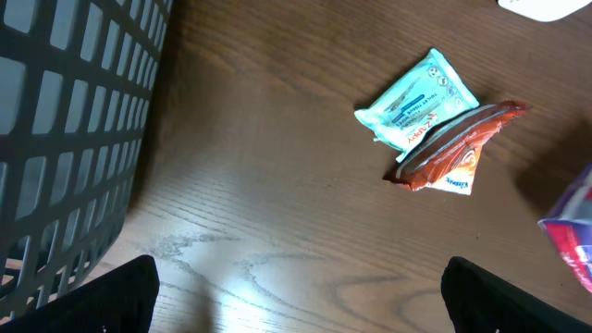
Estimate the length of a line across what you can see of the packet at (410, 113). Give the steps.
True size ≈ 12.4 cm
Edges: (378, 140), (457, 75)
Apparent size = √((457 − 378)² + (140 − 75)²) = 102 px
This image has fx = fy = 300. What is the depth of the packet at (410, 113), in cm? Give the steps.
Distance from the camera = focal length × true size ÷ apparent size = 300 × 12.4 ÷ 102 = 36.5 cm
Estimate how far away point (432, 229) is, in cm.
39.4
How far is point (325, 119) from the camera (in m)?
0.353
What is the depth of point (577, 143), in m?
0.414
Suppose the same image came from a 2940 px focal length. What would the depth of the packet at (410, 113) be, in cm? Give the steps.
Distance from the camera = focal length × true size ÷ apparent size = 2940 × 12.4 ÷ 102 = 357.4 cm
